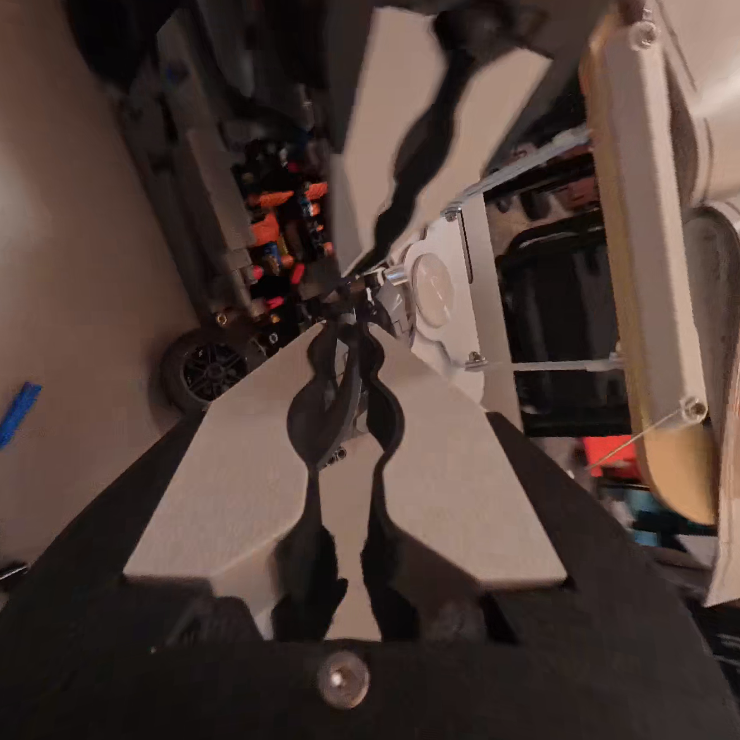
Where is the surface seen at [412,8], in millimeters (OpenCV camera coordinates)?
(10, -96, 119)

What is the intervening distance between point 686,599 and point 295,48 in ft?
1.46

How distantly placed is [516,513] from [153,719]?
5.6 centimetres

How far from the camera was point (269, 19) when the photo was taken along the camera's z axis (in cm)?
17.3

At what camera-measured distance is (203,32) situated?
174 mm

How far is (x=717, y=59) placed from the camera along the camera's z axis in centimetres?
23.7

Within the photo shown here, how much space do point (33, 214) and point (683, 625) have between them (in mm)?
220

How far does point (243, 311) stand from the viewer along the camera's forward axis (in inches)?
8.56

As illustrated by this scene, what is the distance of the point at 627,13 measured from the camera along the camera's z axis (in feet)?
0.82

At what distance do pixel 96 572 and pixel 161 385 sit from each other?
0.15 m

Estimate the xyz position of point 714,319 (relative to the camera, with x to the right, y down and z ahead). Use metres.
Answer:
(0.180, -0.027, 0.250)

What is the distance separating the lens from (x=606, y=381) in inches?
46.06

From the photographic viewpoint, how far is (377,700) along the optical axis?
0.05m

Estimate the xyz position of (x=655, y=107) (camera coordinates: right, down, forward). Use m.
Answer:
(0.140, -0.131, 0.232)

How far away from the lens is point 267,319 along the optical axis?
22.2 centimetres

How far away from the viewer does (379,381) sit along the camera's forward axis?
104 millimetres
